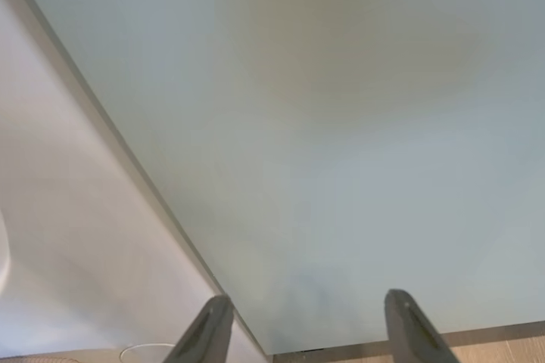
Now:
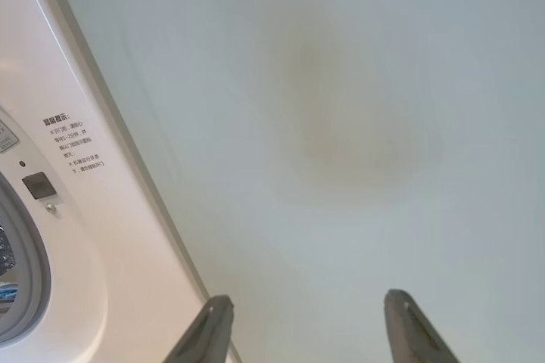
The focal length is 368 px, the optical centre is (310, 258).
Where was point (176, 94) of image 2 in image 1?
out of view
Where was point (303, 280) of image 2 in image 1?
[307, 167]
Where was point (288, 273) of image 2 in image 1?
[280, 154]
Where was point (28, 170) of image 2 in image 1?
out of view
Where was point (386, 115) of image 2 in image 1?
out of view
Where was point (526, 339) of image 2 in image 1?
out of view
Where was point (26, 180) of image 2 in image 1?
out of view
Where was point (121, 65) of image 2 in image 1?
out of view
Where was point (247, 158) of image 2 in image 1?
out of view
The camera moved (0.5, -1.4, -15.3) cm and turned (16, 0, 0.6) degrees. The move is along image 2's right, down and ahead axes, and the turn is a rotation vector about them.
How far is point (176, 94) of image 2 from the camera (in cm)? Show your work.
Match in image 1: out of view, so can't triangulate
Estimated depth ~ 27.7 cm
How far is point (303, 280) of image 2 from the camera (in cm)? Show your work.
Match in image 1: (307, 167)
Lens distortion: small
With the camera's turn undone = (307, 167) rotated by (-16, 0, -0.6) degrees = (307, 272)
Disparity in y = 272 - 280 = -8 px, too small to triangulate
Estimated depth ~ 38.4 cm
